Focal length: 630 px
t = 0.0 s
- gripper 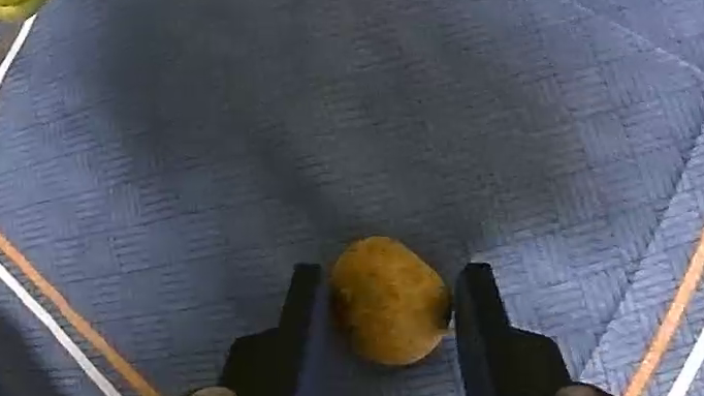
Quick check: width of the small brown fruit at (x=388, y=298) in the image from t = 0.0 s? 2.6 cm
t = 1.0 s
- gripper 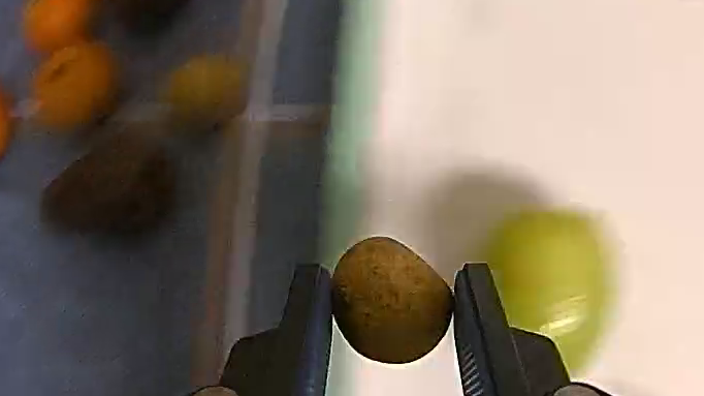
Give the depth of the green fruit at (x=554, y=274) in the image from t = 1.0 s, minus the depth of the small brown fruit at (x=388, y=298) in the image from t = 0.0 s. 3.7 cm
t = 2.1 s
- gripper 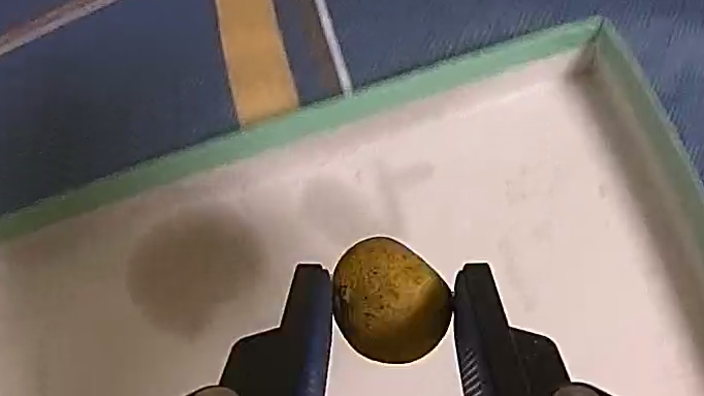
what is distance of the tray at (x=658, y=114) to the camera 20.2 cm
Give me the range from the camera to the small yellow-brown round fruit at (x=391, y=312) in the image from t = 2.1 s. 11.3 cm
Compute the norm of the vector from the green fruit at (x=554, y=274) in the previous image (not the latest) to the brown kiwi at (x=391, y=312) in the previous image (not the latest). 5.7 cm
